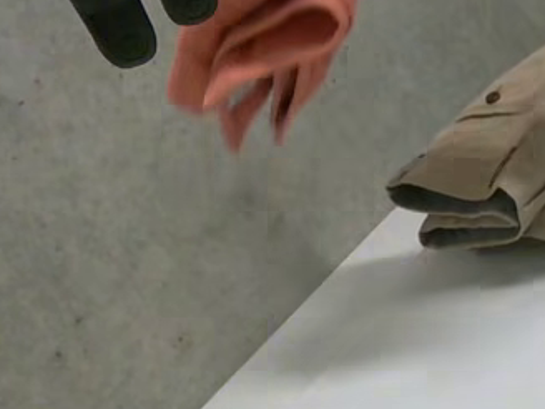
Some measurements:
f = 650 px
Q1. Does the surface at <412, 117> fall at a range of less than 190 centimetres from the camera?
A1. yes

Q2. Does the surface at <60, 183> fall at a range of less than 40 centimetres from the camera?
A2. no

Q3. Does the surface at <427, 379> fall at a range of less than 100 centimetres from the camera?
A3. yes

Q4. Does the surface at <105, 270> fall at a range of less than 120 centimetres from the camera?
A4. yes

